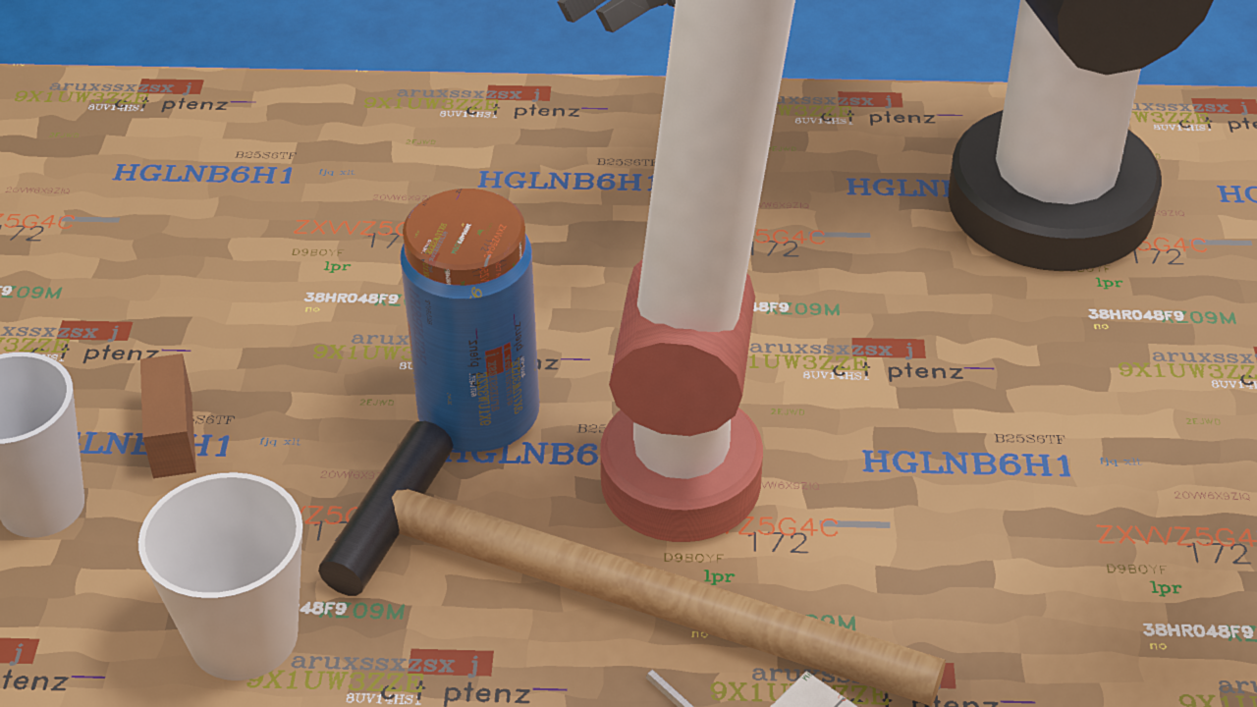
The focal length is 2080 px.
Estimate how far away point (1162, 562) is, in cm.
113.0
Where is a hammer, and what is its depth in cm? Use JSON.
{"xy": [601, 575], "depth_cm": 109.6}
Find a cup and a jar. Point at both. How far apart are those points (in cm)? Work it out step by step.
Cup: pixel (41, 454), depth ≈ 109.6 cm
Jar: pixel (471, 317), depth ≈ 110.7 cm
Difference in the image plane ≈ 23.7 cm
Depth difference = 110.7 - 109.6 = 1.1 cm
Straight-line distance = sqrt(difference in the image plane^2 + depth difference^2) = sqrt(23.7^2 + 1.1^2) = 23.7 cm
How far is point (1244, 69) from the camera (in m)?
2.807
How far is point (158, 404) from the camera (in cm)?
117.0
